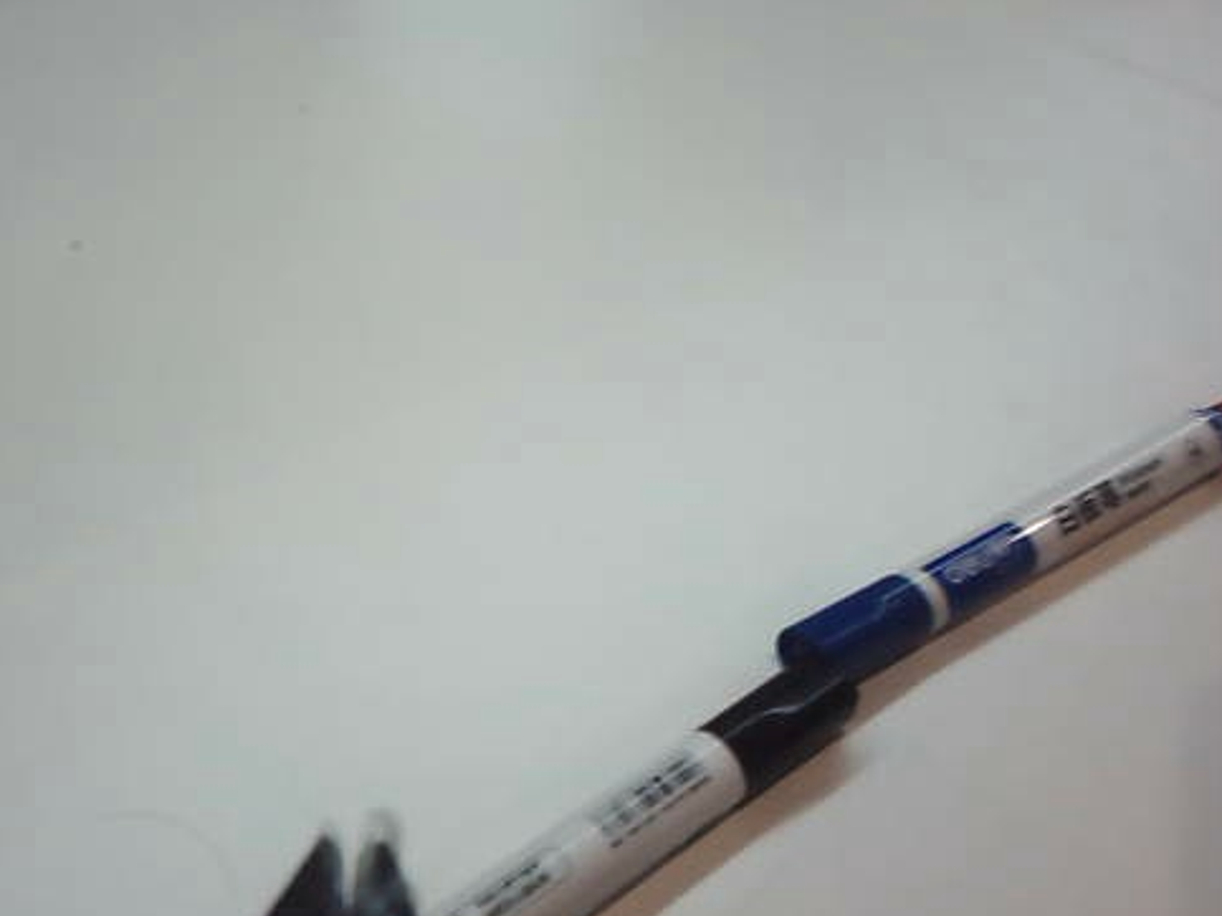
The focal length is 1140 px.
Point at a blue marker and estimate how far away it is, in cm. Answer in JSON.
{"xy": [881, 623], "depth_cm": 23.7}
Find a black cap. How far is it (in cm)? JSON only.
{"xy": [775, 727], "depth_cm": 22.0}
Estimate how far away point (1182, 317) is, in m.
0.341
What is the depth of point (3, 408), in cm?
30.6
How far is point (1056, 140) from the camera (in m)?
0.427
